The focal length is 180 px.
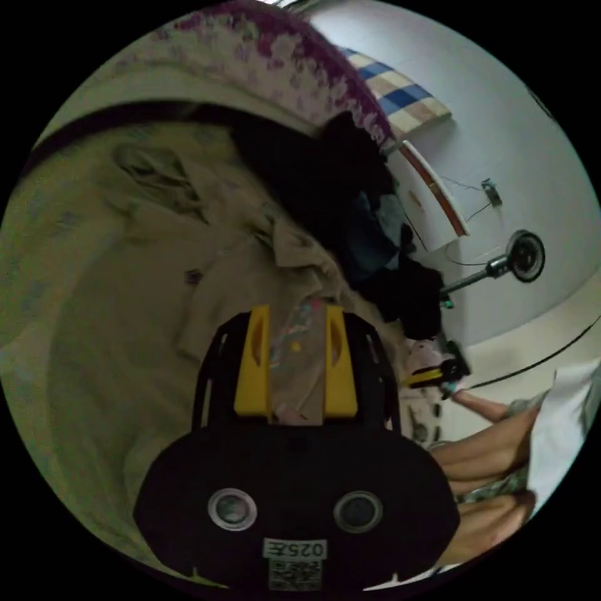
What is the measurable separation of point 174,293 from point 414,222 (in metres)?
1.02

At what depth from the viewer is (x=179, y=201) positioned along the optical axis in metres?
0.27

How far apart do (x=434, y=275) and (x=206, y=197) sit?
0.77 metres

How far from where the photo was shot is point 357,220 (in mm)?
493

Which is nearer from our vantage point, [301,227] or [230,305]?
[230,305]

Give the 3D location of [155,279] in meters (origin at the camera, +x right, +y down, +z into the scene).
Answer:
(-0.221, -0.041, 0.206)

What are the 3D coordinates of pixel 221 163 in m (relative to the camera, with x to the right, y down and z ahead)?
(-0.243, -0.423, 0.382)

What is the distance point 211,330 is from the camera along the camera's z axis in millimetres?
243

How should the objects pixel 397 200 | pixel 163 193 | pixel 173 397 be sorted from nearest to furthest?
pixel 173 397
pixel 163 193
pixel 397 200

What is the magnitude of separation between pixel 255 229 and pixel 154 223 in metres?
0.23

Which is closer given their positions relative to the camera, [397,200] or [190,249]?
[190,249]

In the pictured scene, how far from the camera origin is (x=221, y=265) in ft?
0.96

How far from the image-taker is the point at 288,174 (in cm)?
43.3

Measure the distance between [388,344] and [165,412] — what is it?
68.2cm

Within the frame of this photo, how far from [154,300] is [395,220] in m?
0.87

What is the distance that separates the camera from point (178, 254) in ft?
0.79

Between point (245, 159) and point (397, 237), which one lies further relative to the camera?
point (397, 237)

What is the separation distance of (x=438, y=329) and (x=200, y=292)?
0.85 meters

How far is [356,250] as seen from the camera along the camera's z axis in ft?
1.73

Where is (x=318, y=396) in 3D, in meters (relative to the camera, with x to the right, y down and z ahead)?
(0.029, 0.172, 0.312)

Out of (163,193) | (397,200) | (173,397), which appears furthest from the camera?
(397,200)

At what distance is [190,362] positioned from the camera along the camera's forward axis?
207 millimetres

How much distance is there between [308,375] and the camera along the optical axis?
323 mm
